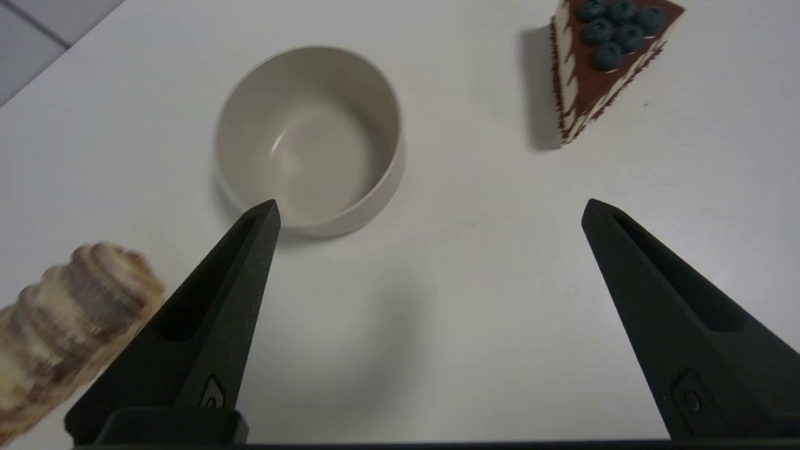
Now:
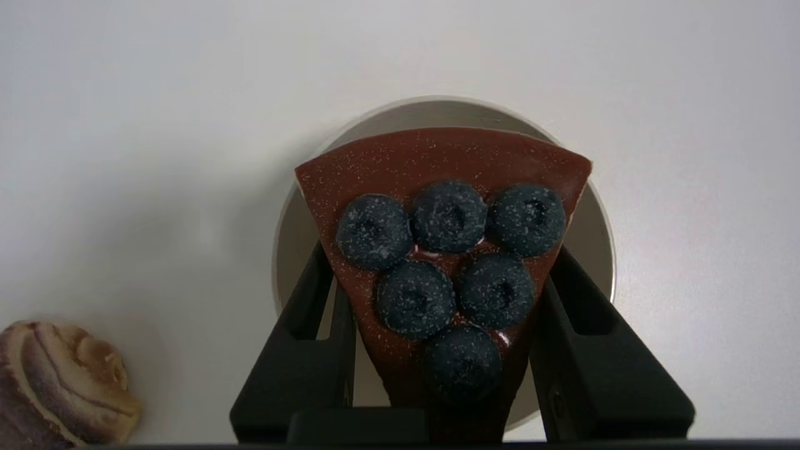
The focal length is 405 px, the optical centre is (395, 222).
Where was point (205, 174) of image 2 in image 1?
[192, 149]
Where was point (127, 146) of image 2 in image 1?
[142, 144]
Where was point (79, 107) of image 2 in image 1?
[111, 129]
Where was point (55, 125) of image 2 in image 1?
[99, 143]
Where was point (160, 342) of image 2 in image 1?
[175, 259]
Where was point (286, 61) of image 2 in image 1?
[234, 70]
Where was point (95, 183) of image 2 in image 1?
[125, 171]
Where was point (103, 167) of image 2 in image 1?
[129, 161]
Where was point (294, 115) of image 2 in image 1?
hidden
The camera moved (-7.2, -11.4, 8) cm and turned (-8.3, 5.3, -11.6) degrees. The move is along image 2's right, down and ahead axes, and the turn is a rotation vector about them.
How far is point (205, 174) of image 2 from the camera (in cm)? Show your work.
Same point in image 1: (192, 149)
Lens distortion: small
With the camera's turn undone = (192, 149) rotated by (8.3, -5.3, 11.6) degrees = (159, 33)
Parallax in y = 33 - 174 = -141 px
Pixels from centre = 33 - 222 = -189 px
Depth = (focal length · move down - pixels from centre · move ahead) / parallax = (405 · (-11.4) - (-189) · 8) / (-141) = (-4617 - (-1512)) / (-141) = -3105 / (-141) = 22.0 cm
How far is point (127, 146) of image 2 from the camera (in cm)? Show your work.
Same point in image 1: (142, 144)
Lens distortion: small
With the camera's turn undone = (142, 144) rotated by (8.3, -5.3, 11.6) degrees = (102, 13)
Parallax in y = 13 - 146 = -133 px
Pixels from centre = 13 - 222 = -209 px
Depth = (focal length · move down - pixels from centre · move ahead) / parallax = (405 · (-11.4) - (-209) · 8) / (-133) = (-4617 - (-1672)) / (-133) = -2945 / (-133) = 22.1 cm
